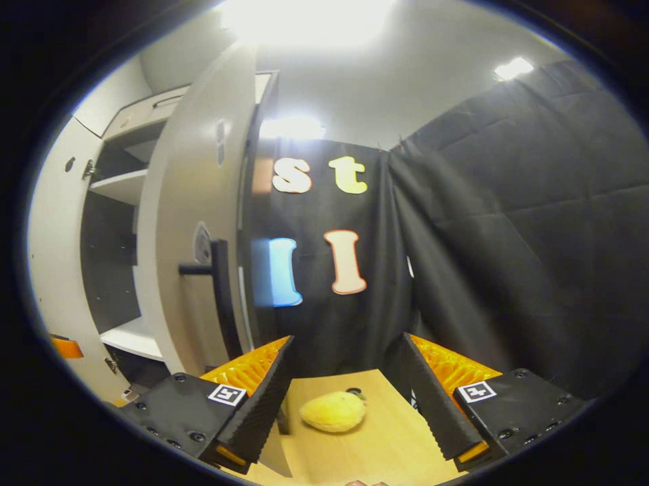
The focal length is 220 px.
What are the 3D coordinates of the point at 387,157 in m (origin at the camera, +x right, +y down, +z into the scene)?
(0.385, -0.618, 1.216)

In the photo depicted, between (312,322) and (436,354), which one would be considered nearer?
(436,354)

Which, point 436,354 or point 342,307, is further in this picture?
point 342,307

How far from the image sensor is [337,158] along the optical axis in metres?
1.10

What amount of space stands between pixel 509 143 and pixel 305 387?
1.20 metres

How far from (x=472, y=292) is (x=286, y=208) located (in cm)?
80.5

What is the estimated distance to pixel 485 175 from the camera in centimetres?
53.1

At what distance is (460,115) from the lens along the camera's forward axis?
0.60 metres

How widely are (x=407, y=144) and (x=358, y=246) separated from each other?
2.293ft

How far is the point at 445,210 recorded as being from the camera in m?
0.72

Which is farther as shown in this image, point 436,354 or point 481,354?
point 481,354

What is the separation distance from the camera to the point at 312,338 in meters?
0.77

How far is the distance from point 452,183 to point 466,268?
0.37 metres

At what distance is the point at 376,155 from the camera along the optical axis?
121.8 cm

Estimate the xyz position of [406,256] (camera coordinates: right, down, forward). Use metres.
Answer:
(0.384, 0.073, 0.952)

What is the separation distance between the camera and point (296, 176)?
3.133ft

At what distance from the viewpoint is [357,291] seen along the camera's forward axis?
87.5 centimetres

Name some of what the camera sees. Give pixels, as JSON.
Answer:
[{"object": "table", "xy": [347, 445]}, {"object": "yellow plush ball", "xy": [333, 411]}]
